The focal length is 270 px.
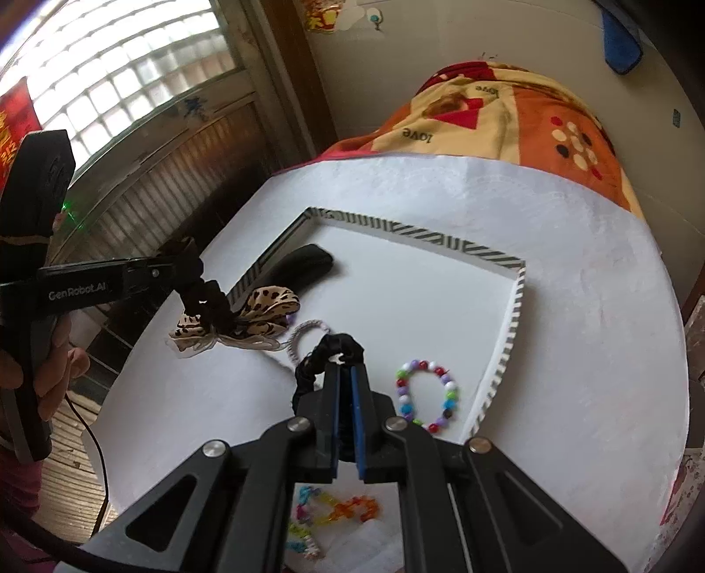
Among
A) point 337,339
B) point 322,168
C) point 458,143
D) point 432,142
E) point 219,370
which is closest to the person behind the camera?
point 337,339

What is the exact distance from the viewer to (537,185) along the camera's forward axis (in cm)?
28.9

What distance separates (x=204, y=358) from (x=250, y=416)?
0.117m

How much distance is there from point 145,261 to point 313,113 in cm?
76.2

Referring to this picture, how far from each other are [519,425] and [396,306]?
19.1 cm

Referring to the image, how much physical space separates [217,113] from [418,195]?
0.490 metres

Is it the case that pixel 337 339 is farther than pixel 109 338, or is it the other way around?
pixel 109 338

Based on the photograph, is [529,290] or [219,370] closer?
[529,290]

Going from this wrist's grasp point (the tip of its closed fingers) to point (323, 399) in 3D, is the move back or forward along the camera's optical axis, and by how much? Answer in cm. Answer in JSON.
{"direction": "back", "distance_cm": 4.0}

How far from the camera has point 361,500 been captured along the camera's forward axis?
0.192m

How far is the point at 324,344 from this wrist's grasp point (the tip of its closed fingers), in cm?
1.9

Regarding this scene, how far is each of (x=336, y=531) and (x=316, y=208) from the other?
0.420m

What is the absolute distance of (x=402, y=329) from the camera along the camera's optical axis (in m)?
0.288

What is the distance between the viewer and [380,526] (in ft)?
0.513

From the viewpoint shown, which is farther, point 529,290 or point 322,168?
point 322,168

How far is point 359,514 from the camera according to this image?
18.5 centimetres

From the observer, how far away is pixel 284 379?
287 mm

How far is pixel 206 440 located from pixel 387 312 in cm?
26.4

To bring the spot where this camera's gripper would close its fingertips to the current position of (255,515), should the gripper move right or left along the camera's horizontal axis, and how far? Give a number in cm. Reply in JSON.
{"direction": "left", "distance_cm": 1.8}

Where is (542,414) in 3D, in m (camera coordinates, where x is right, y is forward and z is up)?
(0.199, 0.193, -0.111)

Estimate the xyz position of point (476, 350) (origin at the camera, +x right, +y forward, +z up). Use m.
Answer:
(0.142, 0.252, -0.051)

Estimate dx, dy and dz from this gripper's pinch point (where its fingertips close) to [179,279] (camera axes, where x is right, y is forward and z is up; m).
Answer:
(-0.113, 0.034, 0.052)

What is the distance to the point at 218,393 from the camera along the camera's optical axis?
0.294 metres

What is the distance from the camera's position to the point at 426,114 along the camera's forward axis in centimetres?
40.8

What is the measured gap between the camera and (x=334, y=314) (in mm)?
322

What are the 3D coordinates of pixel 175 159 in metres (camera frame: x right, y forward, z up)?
(-0.352, 0.437, 0.301)

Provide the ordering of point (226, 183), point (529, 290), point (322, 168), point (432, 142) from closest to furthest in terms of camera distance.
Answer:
point (529, 290)
point (432, 142)
point (322, 168)
point (226, 183)
